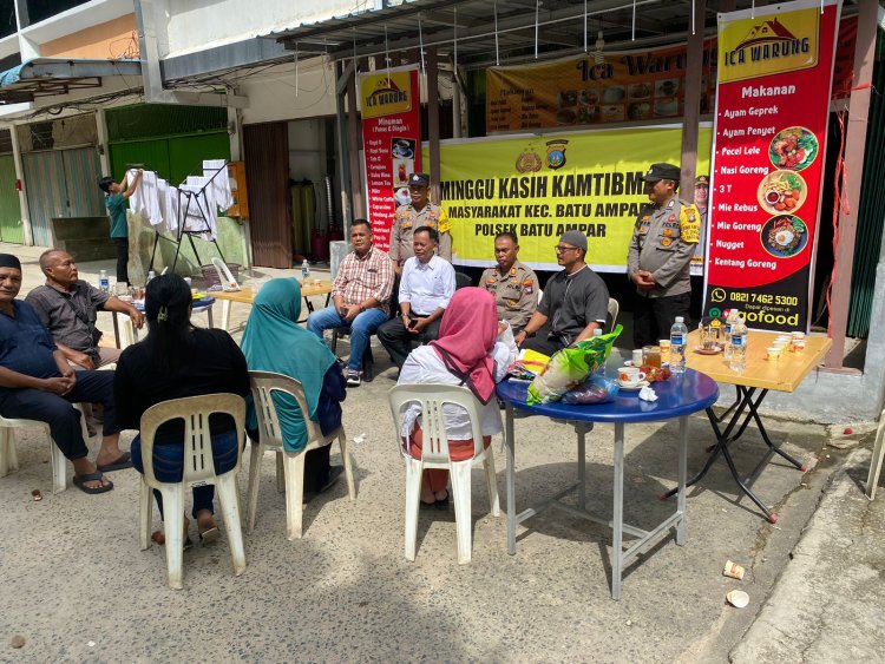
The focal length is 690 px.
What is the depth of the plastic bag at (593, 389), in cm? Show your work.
Endpoints: (561, 400), (618, 384)
Real size ≈ 25.4 cm
Size in the image = √((618 − 561)² + (400 − 384)²) = 59 px
Depth = focal length × real size ÷ size in the image = 690 × 25.4 ÷ 59 = 297.1 cm
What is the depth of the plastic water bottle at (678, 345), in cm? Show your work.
Endpoints: (679, 315), (677, 373)
Real size ≈ 30.6 cm
Size in the image = √((679 − 677)² + (373 − 315)²) = 58 px
Depth = focal length × real size ÷ size in the image = 690 × 30.6 ÷ 58 = 364.0 cm
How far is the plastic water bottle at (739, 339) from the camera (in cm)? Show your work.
Endpoints: (739, 315), (737, 372)
Real size ≈ 32.3 cm
Size in the image = √((739 − 737)² + (372 − 315)²) = 57 px
Depth = focal length × real size ÷ size in the image = 690 × 32.3 ÷ 57 = 391.0 cm
